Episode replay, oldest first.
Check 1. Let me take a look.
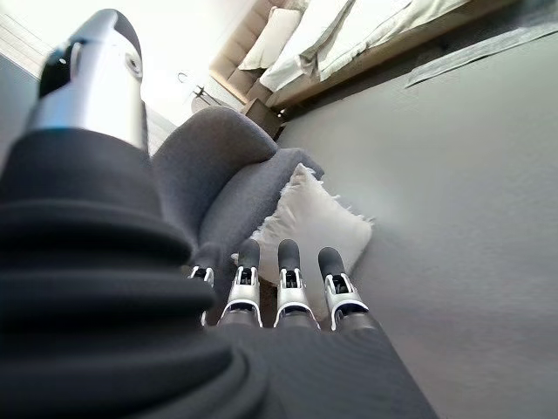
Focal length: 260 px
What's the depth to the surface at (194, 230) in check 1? approximately 130.6cm
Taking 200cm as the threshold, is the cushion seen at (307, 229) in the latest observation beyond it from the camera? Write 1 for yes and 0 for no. 0
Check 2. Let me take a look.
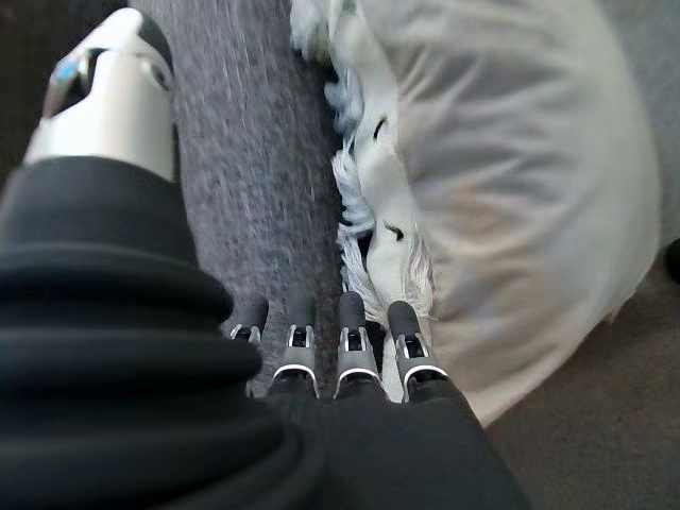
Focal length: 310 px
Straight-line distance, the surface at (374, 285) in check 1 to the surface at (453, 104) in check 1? approximately 79.1cm
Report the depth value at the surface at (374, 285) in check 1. approximately 88.8cm
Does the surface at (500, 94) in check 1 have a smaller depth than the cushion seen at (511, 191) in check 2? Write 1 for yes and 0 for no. 0
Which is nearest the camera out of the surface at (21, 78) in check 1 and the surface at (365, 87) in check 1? the surface at (21, 78) in check 1
